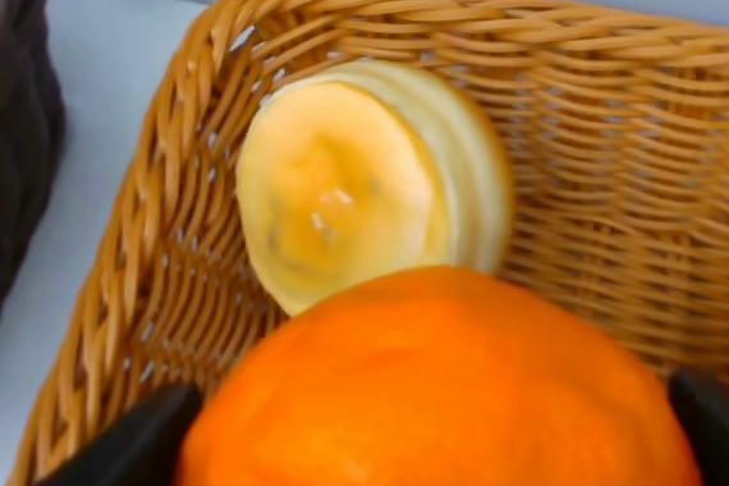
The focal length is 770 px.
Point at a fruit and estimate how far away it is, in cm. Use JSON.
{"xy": [374, 173], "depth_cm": 17.9}
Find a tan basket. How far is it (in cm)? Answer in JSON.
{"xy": [660, 137], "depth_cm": 21.8}
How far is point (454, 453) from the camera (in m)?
0.09
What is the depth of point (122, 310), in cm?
17.4
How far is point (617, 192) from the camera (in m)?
0.23
